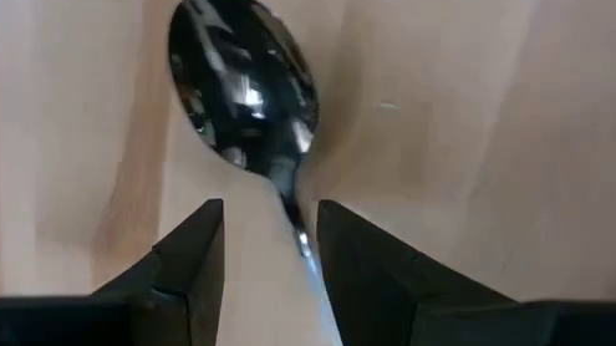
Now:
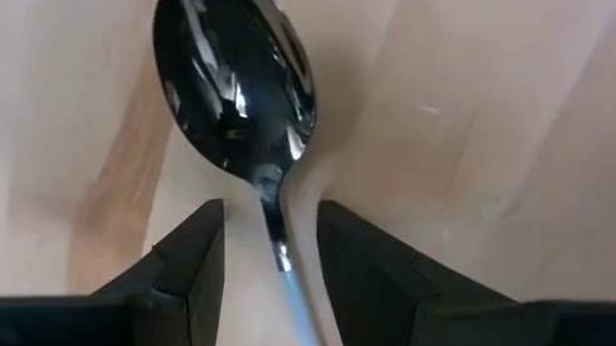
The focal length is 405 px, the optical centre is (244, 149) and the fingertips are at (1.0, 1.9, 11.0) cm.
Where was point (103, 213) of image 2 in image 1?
[117, 235]
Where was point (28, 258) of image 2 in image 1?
[57, 282]
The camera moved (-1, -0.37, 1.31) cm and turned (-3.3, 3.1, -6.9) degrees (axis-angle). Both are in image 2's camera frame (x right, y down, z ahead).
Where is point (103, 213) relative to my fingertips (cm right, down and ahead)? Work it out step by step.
Match in image 1: (117, 235)
Lens distortion: small
Without the rotation = (117, 235) rotated by (3.3, -3.1, 6.9) degrees = (86, 195)
Shift in y = 195 − 213 = -18 px
Pixels from centre = 195 − 149 = 46 px
Depth = (focal length × move down − pixels from centre × move ahead) / shift = (405 × (-0.37) − 46 × 1.31) / (-18) = (-149.85 − 60.26) / (-18) = -210.11 / (-18) = 11.7 cm
Right of the camera = (x − centre x) × depth / focal length = (103 − 244) × 11.7 / 405 = -4.1 cm
Down from the camera = (y − centre y) × depth / focal length = (213 − 149) × 11.7 / 405 = 1.8 cm
Offset = (right, down, depth) − fingertips = (-4.1, 1.8, 11.7) − (1.0, 1.9, 11.0) = (-5.1, -0.1, 0.7) cm
Would closing now pinch that exact spot? no
